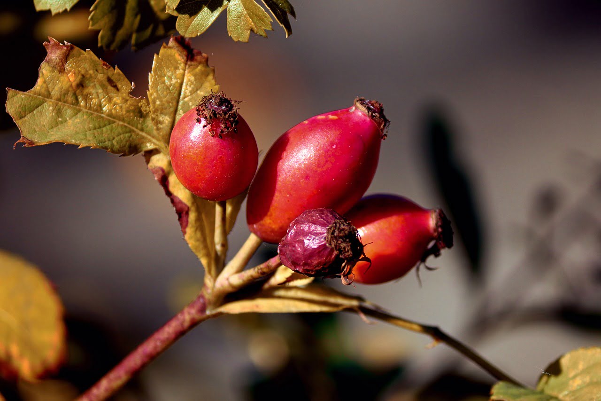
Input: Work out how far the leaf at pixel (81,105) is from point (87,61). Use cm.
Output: 0.5 cm
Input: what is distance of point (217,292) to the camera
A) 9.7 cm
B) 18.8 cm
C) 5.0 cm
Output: A
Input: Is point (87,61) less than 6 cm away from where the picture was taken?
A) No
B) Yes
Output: A
